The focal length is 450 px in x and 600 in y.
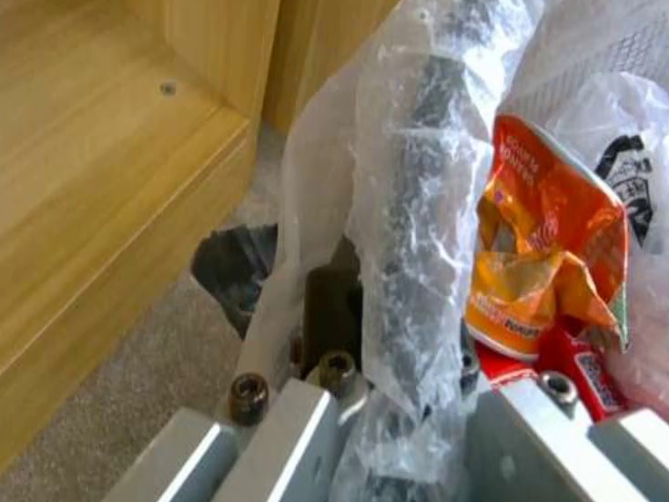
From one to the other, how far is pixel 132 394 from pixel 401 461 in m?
0.331

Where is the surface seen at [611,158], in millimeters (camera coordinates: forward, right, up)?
(202, 125, 31)

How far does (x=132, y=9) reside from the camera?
1.473 ft

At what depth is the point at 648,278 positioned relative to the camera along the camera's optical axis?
7.79 inches

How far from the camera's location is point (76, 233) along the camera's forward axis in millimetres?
325

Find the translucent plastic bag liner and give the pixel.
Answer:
(420, 206)

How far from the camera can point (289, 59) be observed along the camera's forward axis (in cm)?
45.5

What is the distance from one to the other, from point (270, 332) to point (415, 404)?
0.054 m

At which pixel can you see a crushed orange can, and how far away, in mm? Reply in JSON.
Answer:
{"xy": [542, 261], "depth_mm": 183}

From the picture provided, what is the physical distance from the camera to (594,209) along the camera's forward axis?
193 millimetres

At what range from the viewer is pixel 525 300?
181 millimetres

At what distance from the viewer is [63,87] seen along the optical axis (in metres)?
0.380

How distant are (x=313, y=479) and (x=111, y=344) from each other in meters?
0.340

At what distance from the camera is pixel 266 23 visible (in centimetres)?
38.7

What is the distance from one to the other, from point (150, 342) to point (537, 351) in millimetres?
321

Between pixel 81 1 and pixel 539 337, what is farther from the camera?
pixel 81 1

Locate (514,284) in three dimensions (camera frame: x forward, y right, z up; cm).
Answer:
(18.4, 7.5, -1.1)

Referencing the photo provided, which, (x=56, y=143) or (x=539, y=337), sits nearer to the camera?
(x=539, y=337)

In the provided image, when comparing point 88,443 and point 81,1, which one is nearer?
point 88,443
